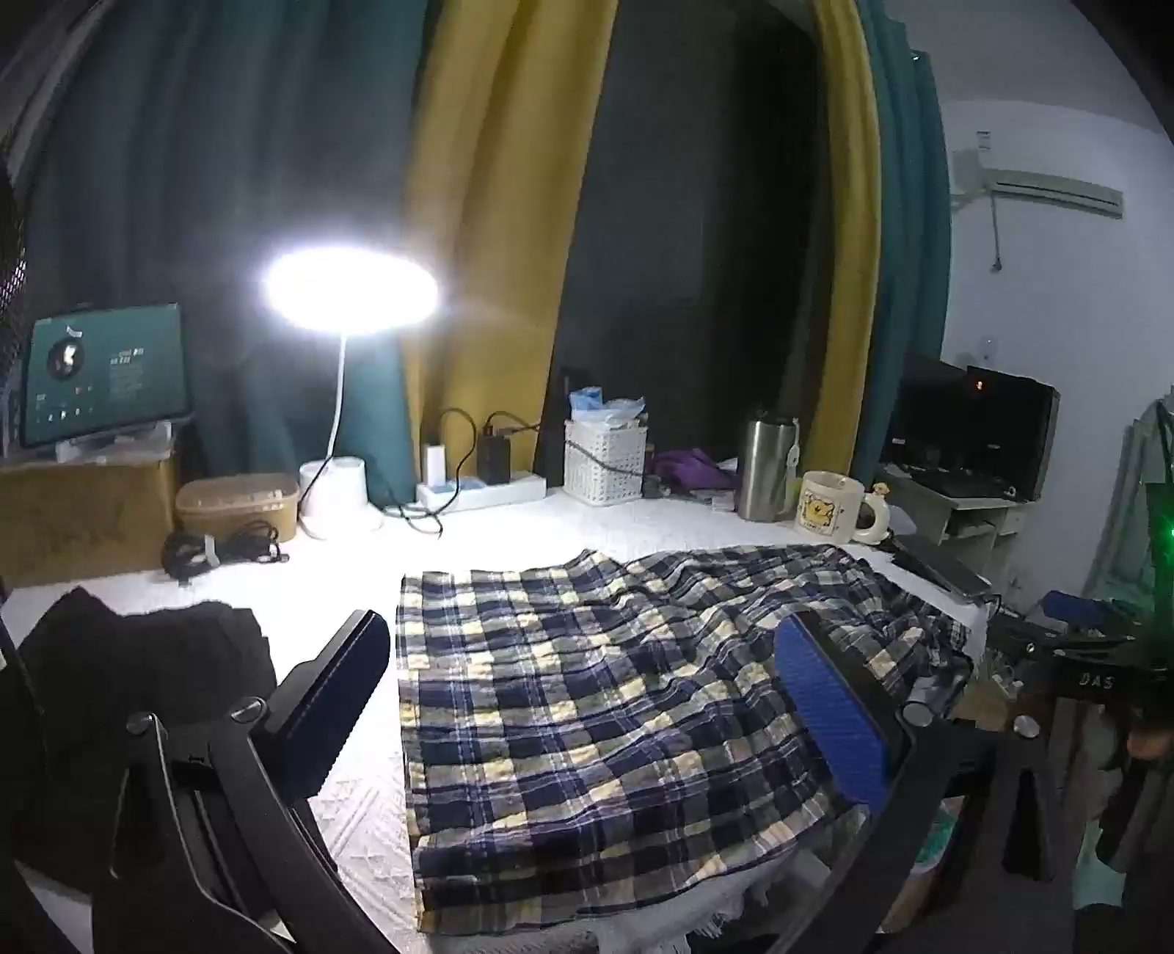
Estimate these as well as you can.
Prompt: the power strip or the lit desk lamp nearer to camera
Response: lit desk lamp

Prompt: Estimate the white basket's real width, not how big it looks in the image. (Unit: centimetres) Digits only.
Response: 12.2

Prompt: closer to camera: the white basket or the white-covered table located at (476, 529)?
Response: white-covered table

